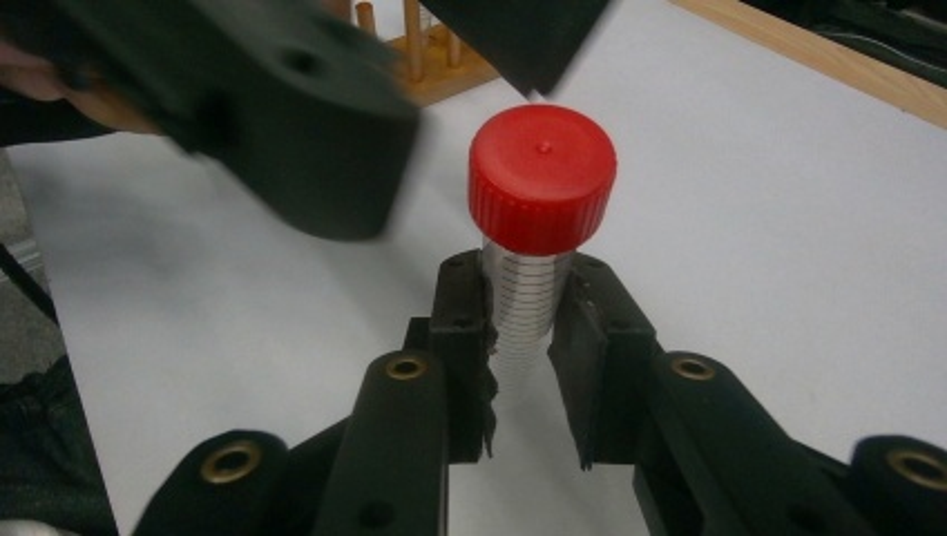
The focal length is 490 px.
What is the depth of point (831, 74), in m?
0.397
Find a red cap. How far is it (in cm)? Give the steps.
Location: (543, 164)
Opposite edges: (542, 106), (542, 253)
Size in pixels = 253 − 106 = 147 px
Real size ≈ 1.8 cm
Distance = focal length × real size / size in pixels = 490 × 1.8 / 147 = 6.0 cm
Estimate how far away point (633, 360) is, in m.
0.072
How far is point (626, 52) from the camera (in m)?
0.379
